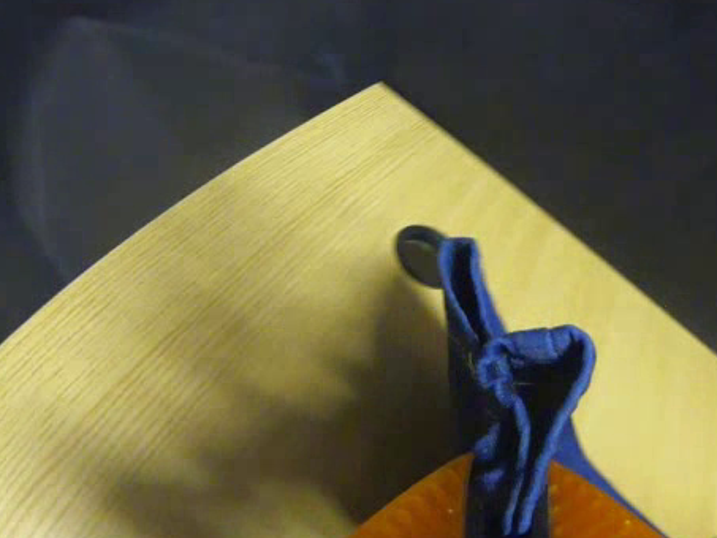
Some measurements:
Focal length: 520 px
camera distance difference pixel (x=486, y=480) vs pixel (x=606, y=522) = 1.0 inches.
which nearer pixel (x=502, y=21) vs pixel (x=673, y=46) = Pixel (x=673, y=46).
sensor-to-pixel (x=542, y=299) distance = 15.2 inches.
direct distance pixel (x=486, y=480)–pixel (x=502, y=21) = 14.3 inches.
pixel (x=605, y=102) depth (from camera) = 13.1 inches.
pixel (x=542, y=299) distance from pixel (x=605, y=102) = 7.4 inches.
